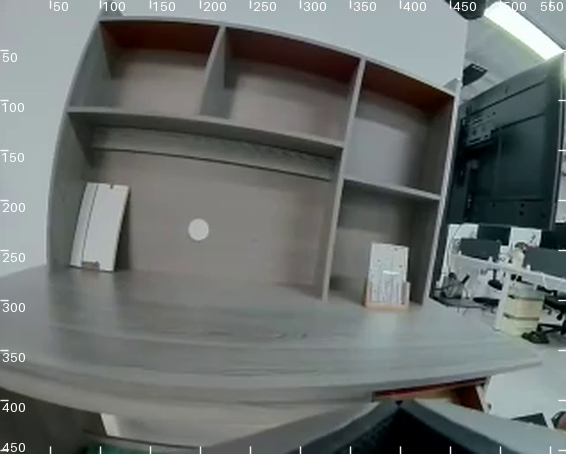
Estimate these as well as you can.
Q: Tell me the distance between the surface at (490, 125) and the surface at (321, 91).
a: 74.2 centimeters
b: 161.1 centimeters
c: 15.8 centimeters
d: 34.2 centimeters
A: a
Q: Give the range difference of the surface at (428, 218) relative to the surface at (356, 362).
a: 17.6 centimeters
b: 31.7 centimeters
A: b
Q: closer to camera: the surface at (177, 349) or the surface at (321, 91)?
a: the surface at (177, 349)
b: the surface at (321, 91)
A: a
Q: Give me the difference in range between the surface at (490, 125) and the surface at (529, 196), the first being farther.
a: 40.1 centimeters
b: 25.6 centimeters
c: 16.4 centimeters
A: c
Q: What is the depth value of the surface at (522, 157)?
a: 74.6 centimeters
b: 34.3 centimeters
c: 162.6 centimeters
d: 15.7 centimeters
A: a
